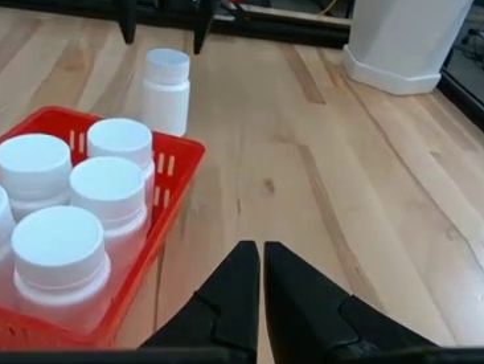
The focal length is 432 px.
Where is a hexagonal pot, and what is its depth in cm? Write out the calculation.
Pixel: (410, 15)
Edges: (353, 16), (454, 38)
Apparent size = √((454 - 353)² + (38 - 16)²) = 103 px
Real size ≈ 12.5 cm
Distance = focal length · real size / apparent size = 432 · 12.5 / 103 = 52.4 cm
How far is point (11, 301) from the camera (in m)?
0.189
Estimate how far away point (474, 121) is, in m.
0.515
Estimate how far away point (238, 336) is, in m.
0.061
